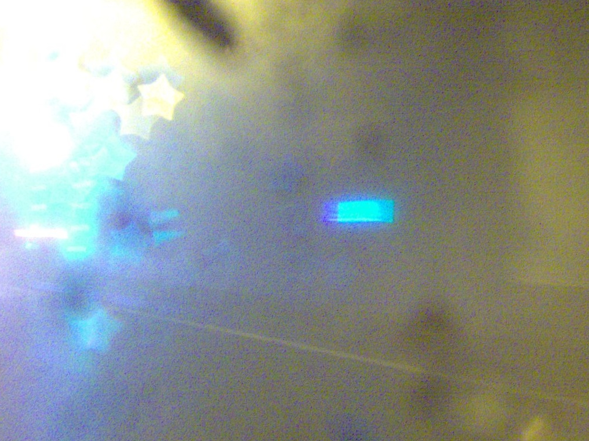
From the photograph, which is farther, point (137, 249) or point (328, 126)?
point (137, 249)

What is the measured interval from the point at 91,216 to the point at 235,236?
5.20m

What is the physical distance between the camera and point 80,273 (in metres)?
7.44

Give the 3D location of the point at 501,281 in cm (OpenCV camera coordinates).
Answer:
(232, 67, 637)

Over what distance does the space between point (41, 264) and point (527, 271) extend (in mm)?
5560

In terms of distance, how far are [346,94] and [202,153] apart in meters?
3.46

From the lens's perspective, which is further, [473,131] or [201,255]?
[201,255]

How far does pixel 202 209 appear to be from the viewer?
1058 centimetres

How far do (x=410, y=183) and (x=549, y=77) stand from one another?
6.93ft

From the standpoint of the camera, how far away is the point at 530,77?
241 inches

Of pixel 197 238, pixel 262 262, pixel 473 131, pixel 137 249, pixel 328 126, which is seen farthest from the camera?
pixel 137 249

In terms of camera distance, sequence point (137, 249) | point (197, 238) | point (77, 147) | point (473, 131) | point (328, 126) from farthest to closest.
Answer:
point (77, 147), point (137, 249), point (197, 238), point (328, 126), point (473, 131)

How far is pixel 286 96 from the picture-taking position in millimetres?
8866

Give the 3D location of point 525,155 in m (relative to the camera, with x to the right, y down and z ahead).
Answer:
(2.57, -0.70, 6.25)

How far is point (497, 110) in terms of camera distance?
648 centimetres

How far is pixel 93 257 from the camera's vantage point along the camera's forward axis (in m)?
7.59

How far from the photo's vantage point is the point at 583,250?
584cm

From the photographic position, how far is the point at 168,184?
1136cm

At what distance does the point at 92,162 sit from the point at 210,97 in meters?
4.75

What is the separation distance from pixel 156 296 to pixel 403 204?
213 inches

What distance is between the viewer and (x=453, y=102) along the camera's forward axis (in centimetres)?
686

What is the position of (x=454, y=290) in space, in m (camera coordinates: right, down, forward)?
(1.91, 0.81, 6.79)

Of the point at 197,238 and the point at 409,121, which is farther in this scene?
the point at 197,238
